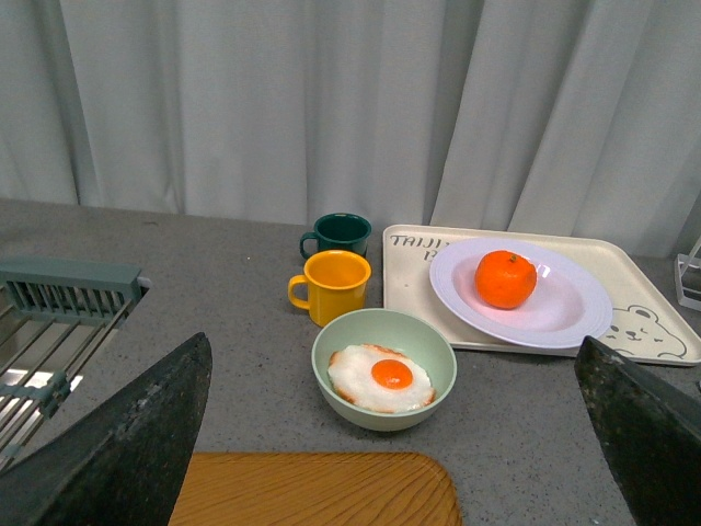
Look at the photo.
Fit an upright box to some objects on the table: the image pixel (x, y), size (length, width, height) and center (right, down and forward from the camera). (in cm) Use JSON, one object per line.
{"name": "light green bowl", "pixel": [412, 335], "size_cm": [13.3, 12.7, 5.4], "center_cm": [3.0, 11.1, 42.9]}

